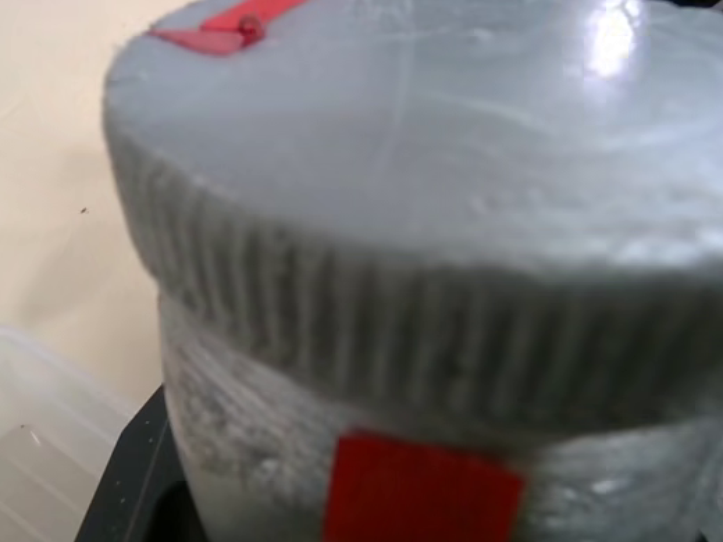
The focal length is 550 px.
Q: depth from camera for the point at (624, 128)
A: ~56 mm
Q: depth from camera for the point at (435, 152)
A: ~51 mm
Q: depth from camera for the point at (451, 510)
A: ~53 mm
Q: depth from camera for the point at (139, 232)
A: ~58 mm
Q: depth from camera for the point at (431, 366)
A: ~48 mm
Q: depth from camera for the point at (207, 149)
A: ~52 mm
